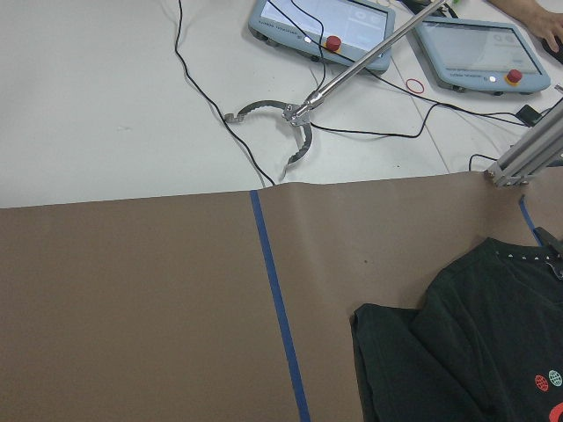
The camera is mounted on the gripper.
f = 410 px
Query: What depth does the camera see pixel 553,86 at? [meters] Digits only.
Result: 0.981
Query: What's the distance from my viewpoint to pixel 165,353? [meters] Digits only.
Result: 0.402
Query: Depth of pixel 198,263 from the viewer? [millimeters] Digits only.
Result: 456
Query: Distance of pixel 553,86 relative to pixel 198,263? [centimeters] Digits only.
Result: 98.3
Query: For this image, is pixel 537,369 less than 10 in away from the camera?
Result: no
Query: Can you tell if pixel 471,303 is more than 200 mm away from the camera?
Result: yes
